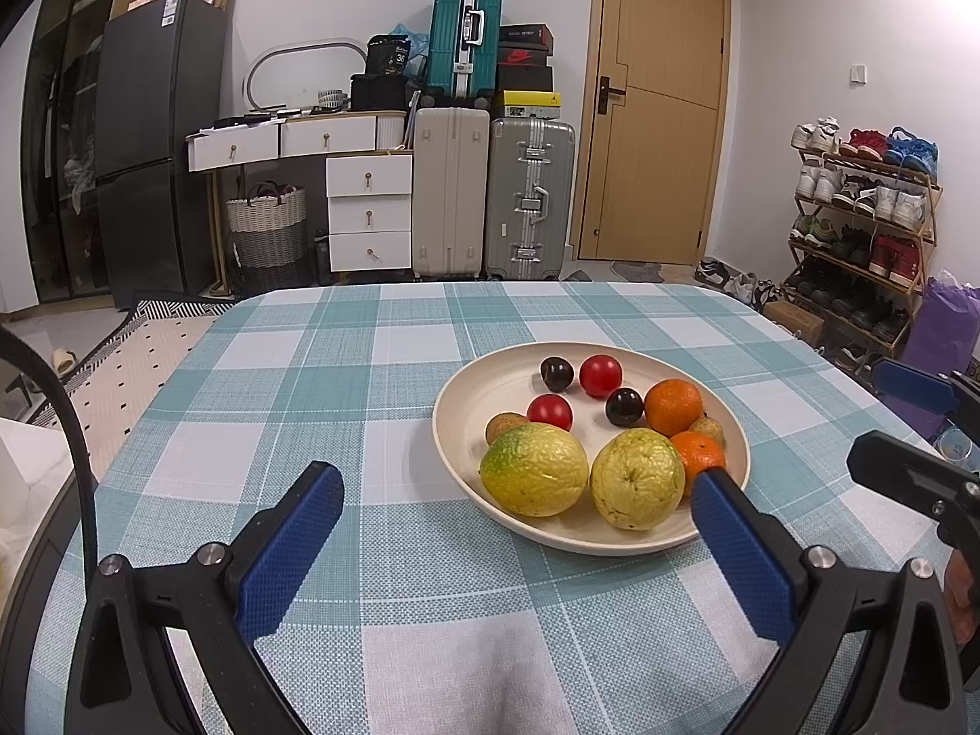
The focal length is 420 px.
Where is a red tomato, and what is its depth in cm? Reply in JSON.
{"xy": [600, 374], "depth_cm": 33.8}
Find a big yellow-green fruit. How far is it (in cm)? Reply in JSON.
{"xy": [532, 469], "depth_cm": 21.1}
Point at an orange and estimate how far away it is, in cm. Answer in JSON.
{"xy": [671, 401], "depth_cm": 29.3}
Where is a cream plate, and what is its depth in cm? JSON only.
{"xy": [502, 380], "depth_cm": 34.8}
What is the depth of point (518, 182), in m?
2.037
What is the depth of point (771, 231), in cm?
234.6
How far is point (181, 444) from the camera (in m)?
0.237
